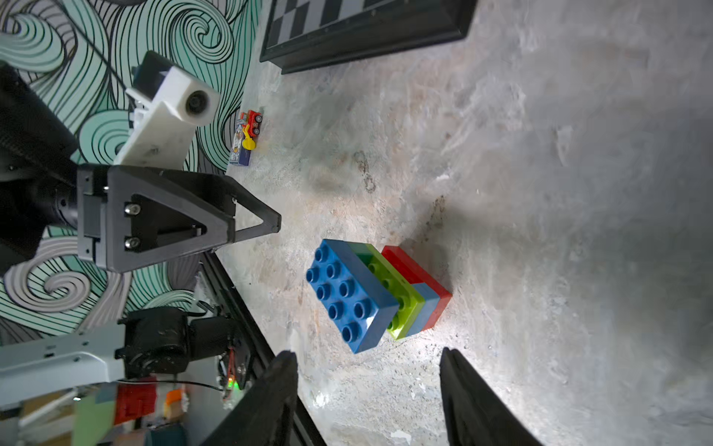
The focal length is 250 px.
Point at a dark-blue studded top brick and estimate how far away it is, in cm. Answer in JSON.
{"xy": [360, 304], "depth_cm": 13.4}
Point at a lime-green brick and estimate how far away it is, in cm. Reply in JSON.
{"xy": [409, 299], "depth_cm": 15.6}
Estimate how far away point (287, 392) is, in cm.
8.9
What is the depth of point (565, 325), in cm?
13.7
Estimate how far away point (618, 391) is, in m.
0.12
